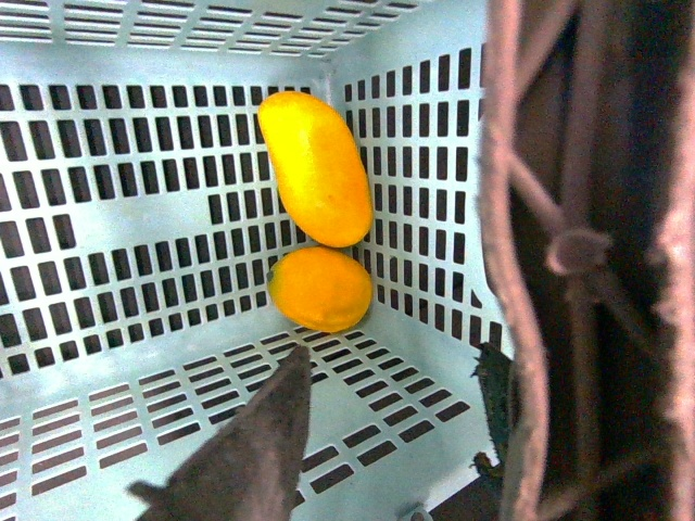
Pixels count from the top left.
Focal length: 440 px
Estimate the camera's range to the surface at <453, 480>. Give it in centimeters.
Around 23.0 centimeters.
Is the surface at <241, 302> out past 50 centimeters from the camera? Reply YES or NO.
NO.
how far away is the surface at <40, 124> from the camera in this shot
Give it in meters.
Around 0.234 meters.
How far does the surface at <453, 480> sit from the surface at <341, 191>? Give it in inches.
Around 7.4 inches.
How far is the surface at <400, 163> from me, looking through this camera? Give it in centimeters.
Around 29.5 centimeters.
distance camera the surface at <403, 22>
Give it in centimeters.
Around 25.2 centimeters.
